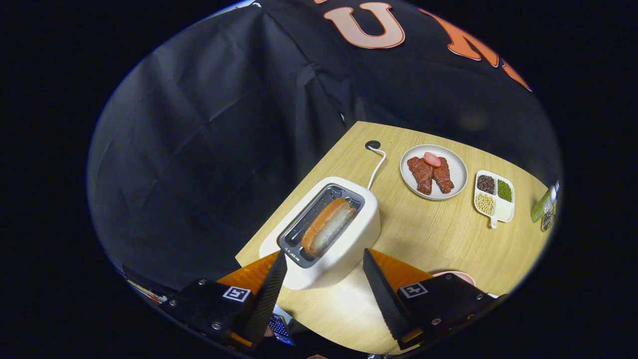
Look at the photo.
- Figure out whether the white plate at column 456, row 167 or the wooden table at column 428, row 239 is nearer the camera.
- The wooden table.
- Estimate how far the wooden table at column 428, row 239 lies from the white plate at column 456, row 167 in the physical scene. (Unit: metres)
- Roughly 0.267 m in a straight line.
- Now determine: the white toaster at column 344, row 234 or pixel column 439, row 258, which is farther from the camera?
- Pixel column 439, row 258 is further away.
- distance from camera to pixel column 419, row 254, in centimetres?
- The depth is 29.3 cm.
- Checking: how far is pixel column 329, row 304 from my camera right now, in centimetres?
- It's roughly 27.9 cm from the lens.
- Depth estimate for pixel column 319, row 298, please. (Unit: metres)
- I'd estimate 0.298 m.
